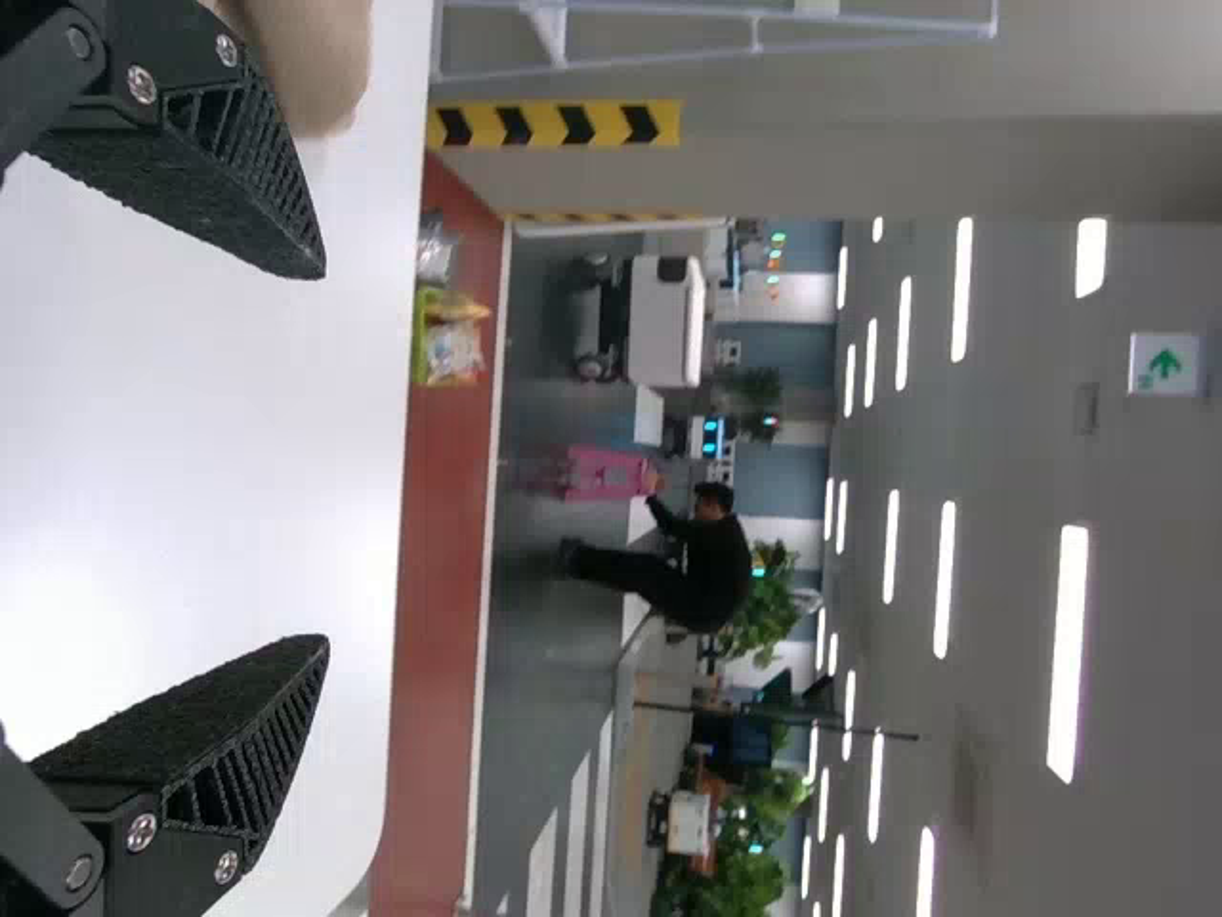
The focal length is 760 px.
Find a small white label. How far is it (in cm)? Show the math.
Position in the image: (1165, 362)
Endpoints: (1165, 393), (1168, 334)
Span in pixels = sqrt((1168 - 1165)^2 + (393 - 334)^2) = 59 px
Physical span: about 21.6 cm
Distance from the camera = focal length * physical span / span in pixels = 760 * 21.6 / 59 = 278.2 cm
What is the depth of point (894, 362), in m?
8.51
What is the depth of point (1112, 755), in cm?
326.1
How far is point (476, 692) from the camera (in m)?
3.10
